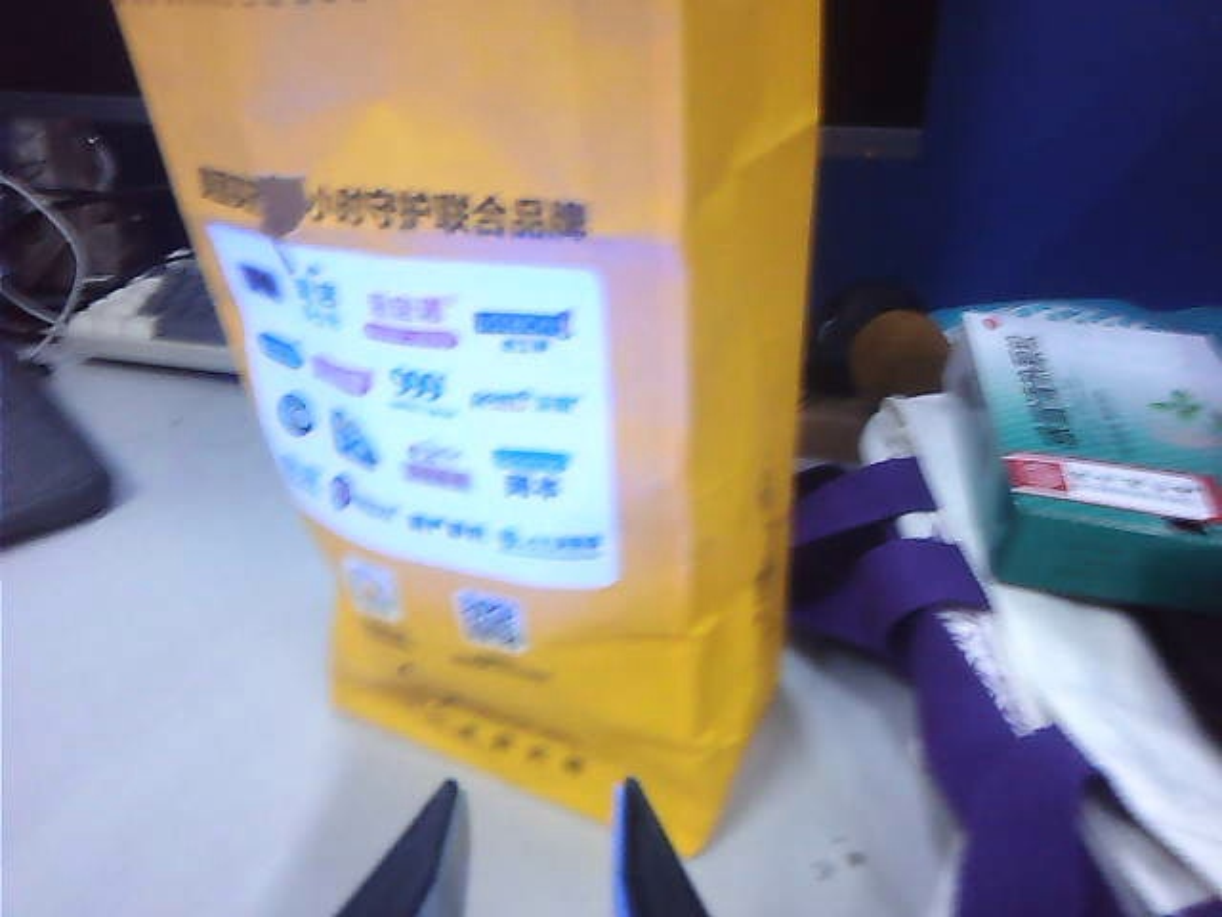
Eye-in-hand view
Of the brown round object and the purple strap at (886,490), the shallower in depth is the purple strap.
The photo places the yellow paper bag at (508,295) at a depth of 19.0 centimeters.
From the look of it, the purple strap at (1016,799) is 24.8 centimeters from the camera.
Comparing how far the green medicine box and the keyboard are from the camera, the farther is the keyboard.
